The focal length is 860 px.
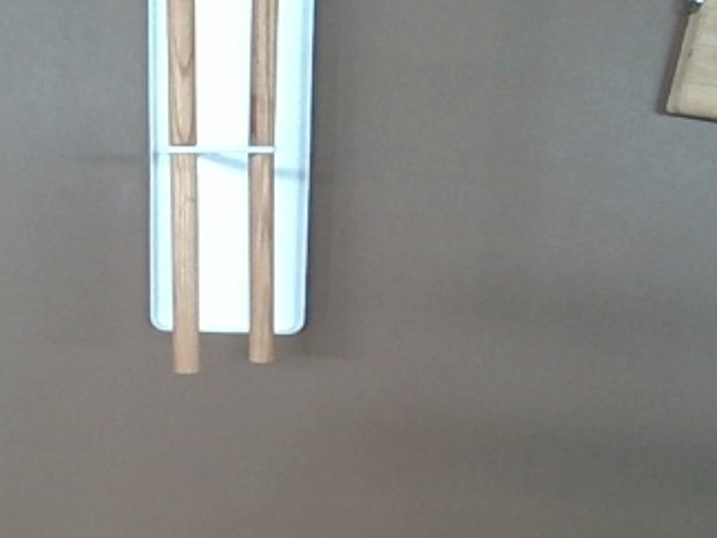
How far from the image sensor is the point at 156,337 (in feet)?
1.927

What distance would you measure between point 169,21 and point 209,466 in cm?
31.1

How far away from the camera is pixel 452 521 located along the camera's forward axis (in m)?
0.620

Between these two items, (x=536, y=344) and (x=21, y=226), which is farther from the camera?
(x=536, y=344)

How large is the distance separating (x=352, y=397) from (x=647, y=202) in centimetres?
23.3

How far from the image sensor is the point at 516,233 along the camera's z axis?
60.0 cm

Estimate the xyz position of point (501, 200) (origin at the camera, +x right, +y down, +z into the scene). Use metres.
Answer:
(0.092, -0.044, 0.596)

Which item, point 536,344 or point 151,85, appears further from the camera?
point 536,344

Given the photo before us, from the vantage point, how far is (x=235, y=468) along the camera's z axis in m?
0.603

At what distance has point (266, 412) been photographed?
0.600m

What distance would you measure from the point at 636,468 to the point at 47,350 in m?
0.425

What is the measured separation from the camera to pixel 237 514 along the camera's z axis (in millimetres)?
607

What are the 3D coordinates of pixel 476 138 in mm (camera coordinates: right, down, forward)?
(75, -84, 590)

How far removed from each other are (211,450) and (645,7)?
0.407 meters

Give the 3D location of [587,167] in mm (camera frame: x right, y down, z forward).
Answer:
(148, -65, 599)

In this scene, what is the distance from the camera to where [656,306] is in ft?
2.011

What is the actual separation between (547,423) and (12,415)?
1.251 feet

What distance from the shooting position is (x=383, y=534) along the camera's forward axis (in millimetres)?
617

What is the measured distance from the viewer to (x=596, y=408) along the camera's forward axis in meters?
0.618

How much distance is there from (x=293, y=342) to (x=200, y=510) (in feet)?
0.468

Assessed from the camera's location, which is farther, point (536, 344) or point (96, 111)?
point (536, 344)
